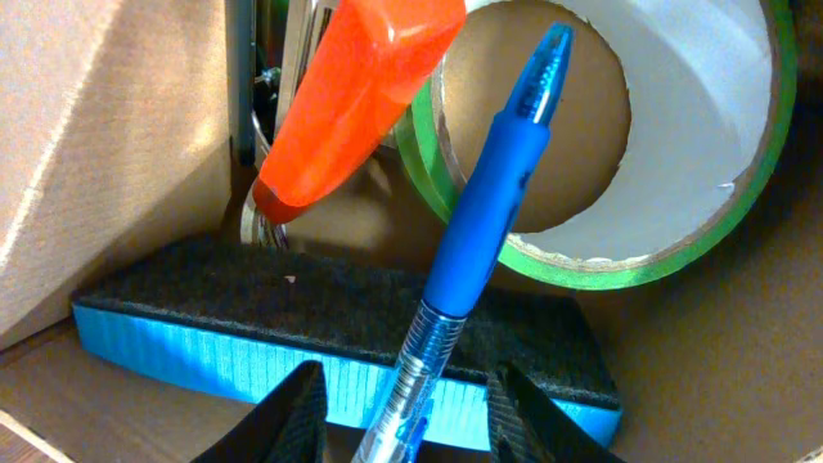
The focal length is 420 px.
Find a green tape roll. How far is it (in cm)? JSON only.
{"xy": [563, 272], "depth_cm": 9.5}
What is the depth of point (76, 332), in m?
0.115
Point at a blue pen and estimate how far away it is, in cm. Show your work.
Location: (481, 220)
Opposite edges: (445, 236), (497, 258)
Apparent size = √((497 - 445)² + (258 - 236)²) = 56 px
Physical size ≈ 1.1 cm
Distance = focal length × physical size / apparent size = 420 × 1.1 / 56 = 8.3 cm
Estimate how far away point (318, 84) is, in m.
0.073
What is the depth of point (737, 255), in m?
0.110
